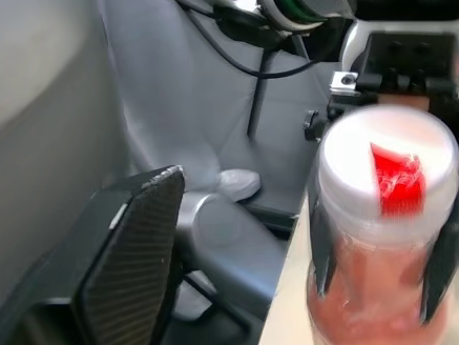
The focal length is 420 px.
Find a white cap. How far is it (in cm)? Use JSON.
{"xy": [404, 132], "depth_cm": 11.3}
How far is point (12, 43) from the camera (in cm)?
21.3
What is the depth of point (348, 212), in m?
0.103
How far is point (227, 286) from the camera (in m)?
0.462
